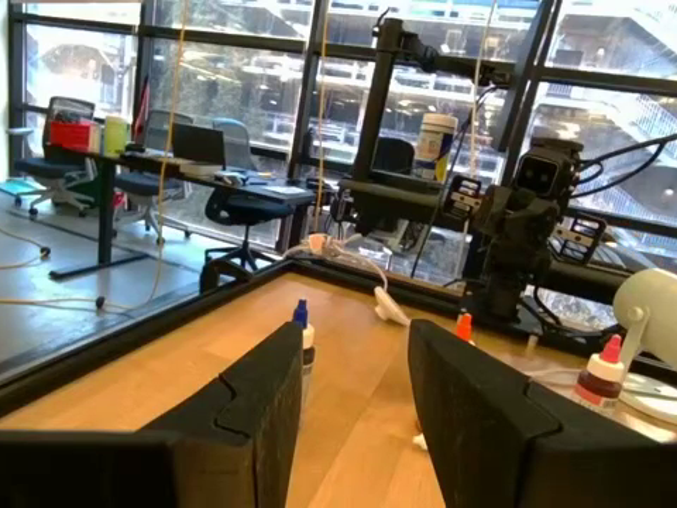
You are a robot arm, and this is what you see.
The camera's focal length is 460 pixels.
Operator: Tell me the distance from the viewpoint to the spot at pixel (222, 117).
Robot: Approximately 343 cm
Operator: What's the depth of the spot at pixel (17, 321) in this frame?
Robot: Approximately 216 cm
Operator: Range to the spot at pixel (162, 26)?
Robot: Approximately 340 cm
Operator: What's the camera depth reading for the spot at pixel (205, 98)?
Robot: Approximately 343 cm
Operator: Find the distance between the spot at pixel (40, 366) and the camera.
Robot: Approximately 38 cm
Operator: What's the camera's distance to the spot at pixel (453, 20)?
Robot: Approximately 294 cm
